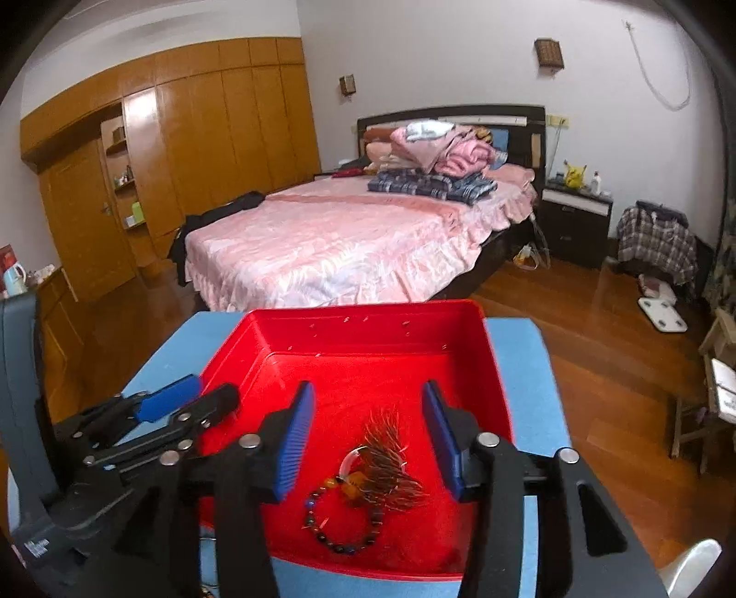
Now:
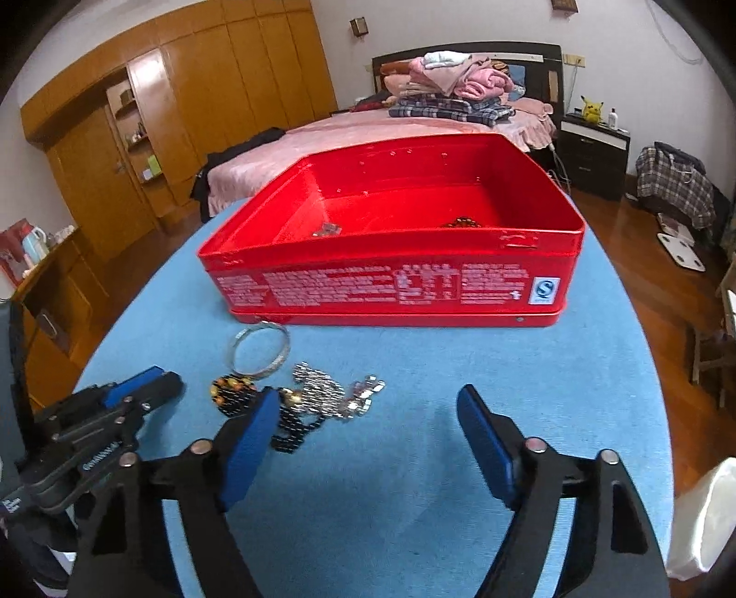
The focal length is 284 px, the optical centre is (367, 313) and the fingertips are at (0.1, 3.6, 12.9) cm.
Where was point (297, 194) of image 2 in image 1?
[252, 345]
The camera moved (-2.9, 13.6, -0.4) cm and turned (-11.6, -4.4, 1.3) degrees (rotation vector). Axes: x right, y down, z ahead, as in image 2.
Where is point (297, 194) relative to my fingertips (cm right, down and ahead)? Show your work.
Match in image 1: (252, 345)
Lens distortion: too large to triangulate
Estimated depth: about 30.6 cm
Right of the camera: about -8.3 cm
Down from the camera: about -14.1 cm
From the fingertips = (right, down, depth) - fingertips = (-8.3, -14.1, 30.6) - (0.1, 3.6, 12.9) = (-8.4, -17.7, 17.7) cm
Between the fingers? no
